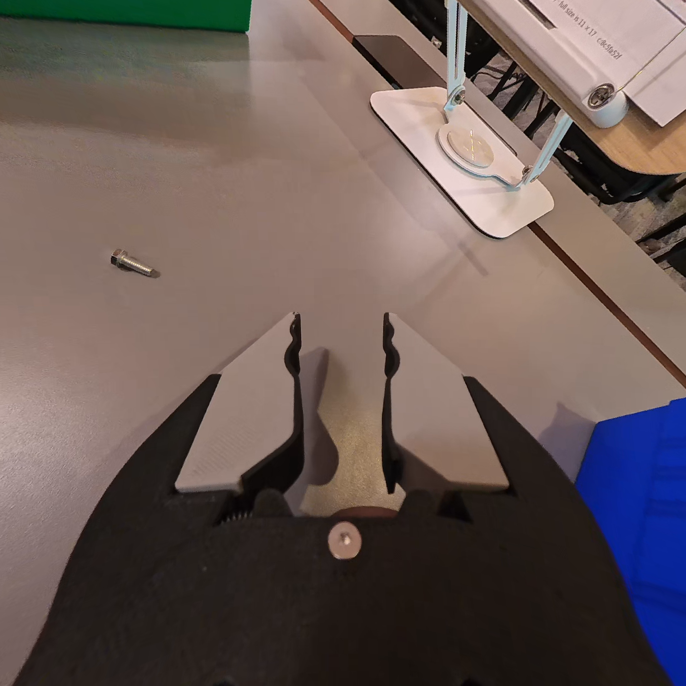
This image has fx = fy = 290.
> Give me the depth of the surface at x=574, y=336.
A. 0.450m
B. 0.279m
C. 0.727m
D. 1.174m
B
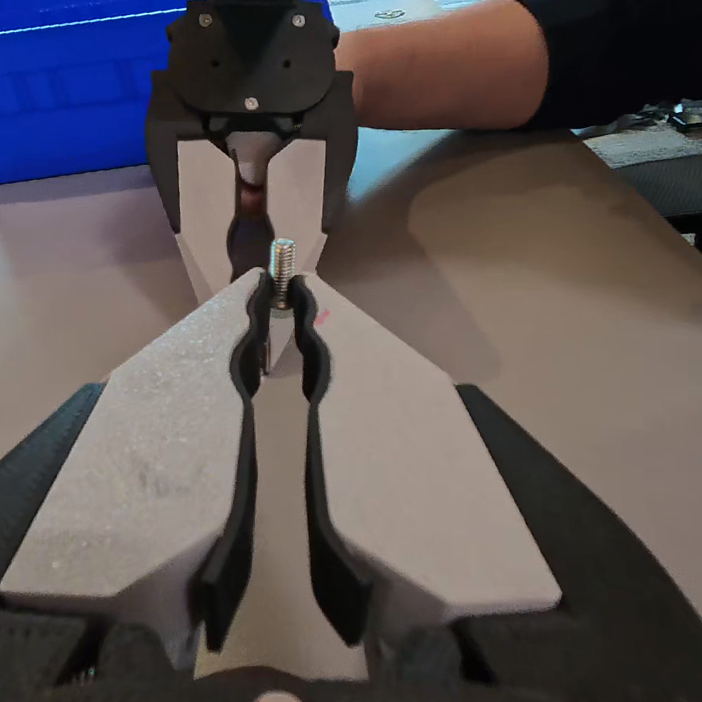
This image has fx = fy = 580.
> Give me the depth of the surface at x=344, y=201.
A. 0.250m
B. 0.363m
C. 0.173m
B
